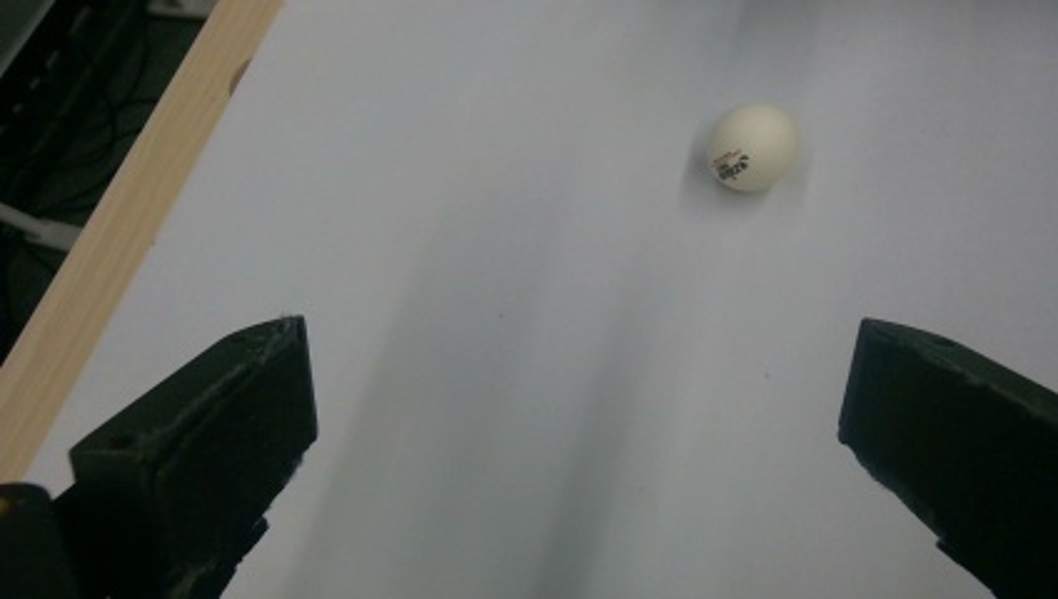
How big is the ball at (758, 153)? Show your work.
Real size ≈ 3.8 cm
Edge pixels: (723, 118), (783, 178)
Apparent size = √((783 − 723)² + (178 − 118)²) = 85 px
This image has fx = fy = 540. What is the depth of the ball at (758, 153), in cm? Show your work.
Distance = focal length × real size / apparent size = 540 × 3.8 / 85 = 24.1 cm
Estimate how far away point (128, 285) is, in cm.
35.0
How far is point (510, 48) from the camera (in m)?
0.342
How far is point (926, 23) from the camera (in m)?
0.278
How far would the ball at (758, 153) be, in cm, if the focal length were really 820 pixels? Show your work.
Distance = focal length × real size / apparent size = 820 × 3.8 / 85 = 36.7 cm
